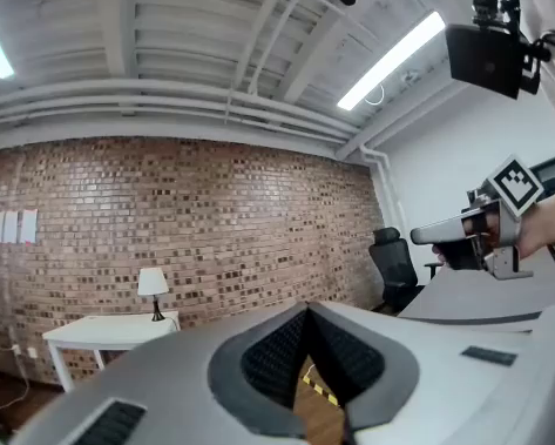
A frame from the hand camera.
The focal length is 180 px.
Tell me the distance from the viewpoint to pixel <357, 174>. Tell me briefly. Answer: It's roughly 2.54 meters from the lens.
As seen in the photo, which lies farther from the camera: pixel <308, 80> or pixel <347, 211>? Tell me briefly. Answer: That would be pixel <347, 211>.
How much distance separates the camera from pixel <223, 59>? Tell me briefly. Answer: It's about 1.25 meters away.
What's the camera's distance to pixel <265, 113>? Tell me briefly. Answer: Estimated at 1.58 meters.
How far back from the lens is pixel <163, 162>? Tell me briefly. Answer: Approximately 1.43 meters.
